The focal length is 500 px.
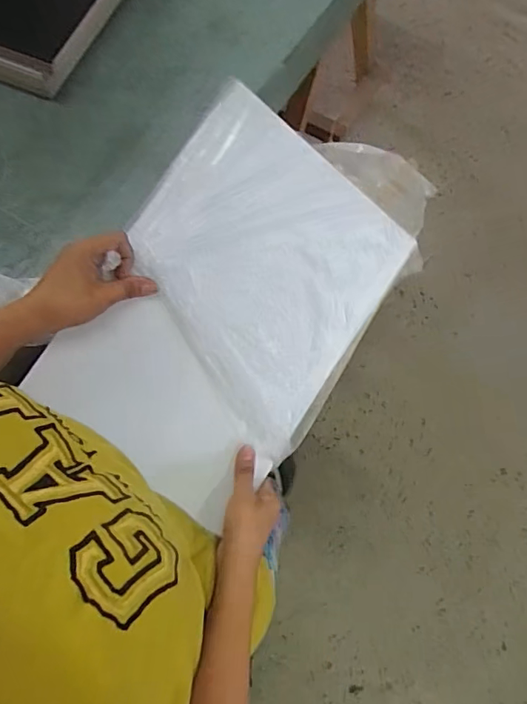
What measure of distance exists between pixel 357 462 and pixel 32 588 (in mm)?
1222

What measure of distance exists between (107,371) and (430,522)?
1.126m

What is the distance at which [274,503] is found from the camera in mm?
504

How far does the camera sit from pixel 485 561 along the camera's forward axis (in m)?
1.299

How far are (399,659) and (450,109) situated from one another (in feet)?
5.717

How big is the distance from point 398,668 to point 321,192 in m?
1.212

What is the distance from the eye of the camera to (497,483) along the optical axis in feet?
4.406

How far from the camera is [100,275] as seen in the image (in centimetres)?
45.8

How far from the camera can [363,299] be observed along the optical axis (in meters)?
0.544

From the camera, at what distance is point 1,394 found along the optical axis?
1.054 feet

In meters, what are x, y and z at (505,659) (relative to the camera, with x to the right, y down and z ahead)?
(0.588, 0.748, 1.212)

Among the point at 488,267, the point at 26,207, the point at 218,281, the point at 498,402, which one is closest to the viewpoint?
the point at 218,281

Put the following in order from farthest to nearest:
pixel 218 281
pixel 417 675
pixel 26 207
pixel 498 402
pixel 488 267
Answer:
pixel 488 267 → pixel 498 402 → pixel 417 675 → pixel 26 207 → pixel 218 281

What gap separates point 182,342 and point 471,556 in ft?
3.796

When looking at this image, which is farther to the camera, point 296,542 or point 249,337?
point 296,542

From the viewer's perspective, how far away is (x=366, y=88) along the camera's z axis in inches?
67.46

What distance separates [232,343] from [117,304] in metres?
0.119

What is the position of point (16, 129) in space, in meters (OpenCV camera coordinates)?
(-0.335, -0.302, 0.676)

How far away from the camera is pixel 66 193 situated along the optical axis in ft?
2.111

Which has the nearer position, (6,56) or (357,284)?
(357,284)

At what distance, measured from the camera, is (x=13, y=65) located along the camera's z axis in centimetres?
67.2

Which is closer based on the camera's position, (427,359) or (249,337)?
(249,337)

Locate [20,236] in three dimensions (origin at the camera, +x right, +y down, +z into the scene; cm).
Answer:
(-29.8, -14.1, 61.1)
